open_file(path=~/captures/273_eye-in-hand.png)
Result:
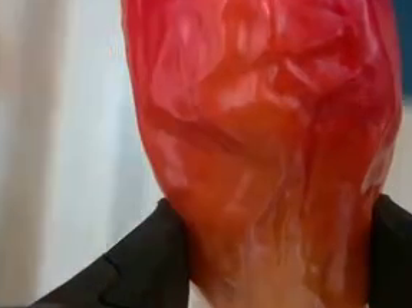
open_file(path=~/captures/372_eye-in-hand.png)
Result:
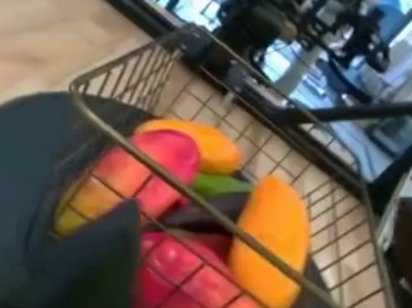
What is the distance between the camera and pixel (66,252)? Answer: 3.1 in
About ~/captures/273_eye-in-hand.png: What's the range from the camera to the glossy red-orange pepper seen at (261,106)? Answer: 3.1 in
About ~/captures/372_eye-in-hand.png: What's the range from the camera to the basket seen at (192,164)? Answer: 14.0 in
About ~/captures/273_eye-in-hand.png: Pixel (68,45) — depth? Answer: 11.7 in
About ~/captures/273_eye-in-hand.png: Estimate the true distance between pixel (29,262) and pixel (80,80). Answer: 4.9 in
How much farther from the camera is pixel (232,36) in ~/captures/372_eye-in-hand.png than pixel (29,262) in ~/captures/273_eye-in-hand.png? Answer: 16.7 in
